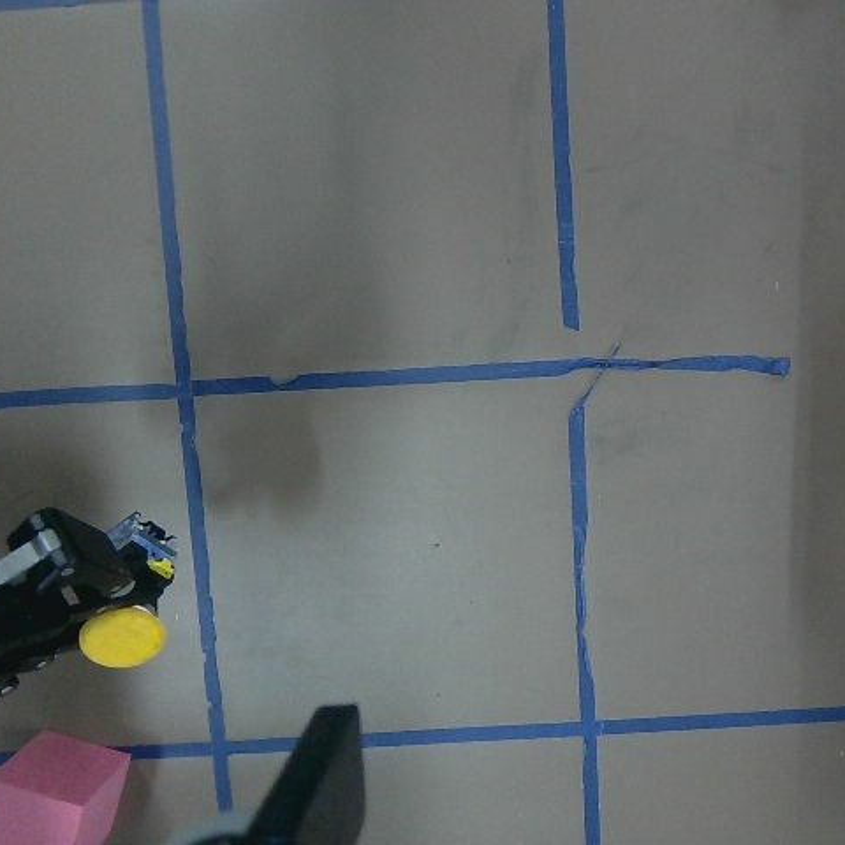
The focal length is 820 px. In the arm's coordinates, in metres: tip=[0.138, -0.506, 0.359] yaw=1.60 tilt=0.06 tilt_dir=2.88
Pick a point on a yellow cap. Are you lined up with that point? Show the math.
Yellow cap: pixel (124, 638)
Where the gripper would land: (559, 489)
Offset right in the picture ≈ -0.215 m
Offset up in the picture ≈ -0.051 m
Picture right, in the arm's axes = (cos(yaw), sin(yaw)) = (cos(1.60), sin(1.60)) = (-0.029, 1.000)
Picture up, in the arm's axes = (-sin(yaw), cos(yaw)) = (-1.000, -0.029)
Move = offset right * picture right + offset up * picture up = -0.215 * (-0.029, 1.000) + (-0.051) * (-1.000, -0.029) = (0.057, -0.214) m
New position = tip + move = (0.138, -0.506) + (0.057, -0.214) = (0.195, -0.720) m
Length of the move = sqrt(0.057^2 + (-0.214)^2) = 0.221 m
Lined up (within 0.02 m)? 0.221 >= 0.02, so no
